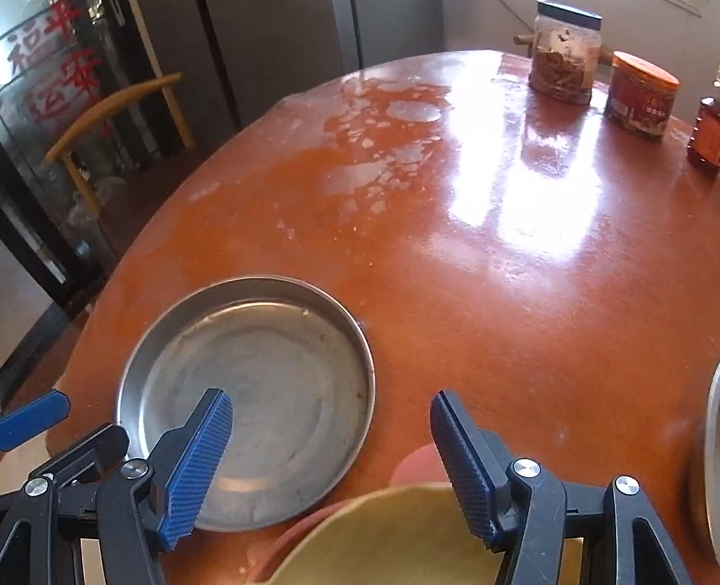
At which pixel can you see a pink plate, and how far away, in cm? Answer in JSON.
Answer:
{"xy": [418, 466], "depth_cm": 15.2}

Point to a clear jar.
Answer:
[564, 50]

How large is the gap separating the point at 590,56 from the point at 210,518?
0.594 m

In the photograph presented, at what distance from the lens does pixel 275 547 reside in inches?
4.32

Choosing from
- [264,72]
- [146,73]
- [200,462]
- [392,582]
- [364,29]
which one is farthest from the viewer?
[146,73]

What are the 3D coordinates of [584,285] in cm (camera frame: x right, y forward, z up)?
(15.0, 21.1, 0.5)

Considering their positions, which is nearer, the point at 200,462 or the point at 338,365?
the point at 200,462

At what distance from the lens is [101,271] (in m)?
1.358

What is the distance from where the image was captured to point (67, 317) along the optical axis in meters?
1.279

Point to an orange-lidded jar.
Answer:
(638,95)

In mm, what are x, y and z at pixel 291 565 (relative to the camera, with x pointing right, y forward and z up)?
(-22, 101, -96)

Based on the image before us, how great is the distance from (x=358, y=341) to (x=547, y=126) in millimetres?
348

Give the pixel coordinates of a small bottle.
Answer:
(712, 124)

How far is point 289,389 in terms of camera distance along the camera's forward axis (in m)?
0.182

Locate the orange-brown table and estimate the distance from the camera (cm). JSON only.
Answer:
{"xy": [489, 225], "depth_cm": 25.0}

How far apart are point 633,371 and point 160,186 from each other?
1126mm

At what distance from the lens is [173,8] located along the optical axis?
2.728 ft

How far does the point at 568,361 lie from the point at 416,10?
3.798ft

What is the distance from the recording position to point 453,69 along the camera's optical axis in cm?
47.4

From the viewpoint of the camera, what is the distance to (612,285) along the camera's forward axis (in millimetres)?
209

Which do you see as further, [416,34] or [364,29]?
[416,34]

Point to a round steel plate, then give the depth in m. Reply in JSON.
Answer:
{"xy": [252, 391], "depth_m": 0.182}

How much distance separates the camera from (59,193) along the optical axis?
1.065 metres
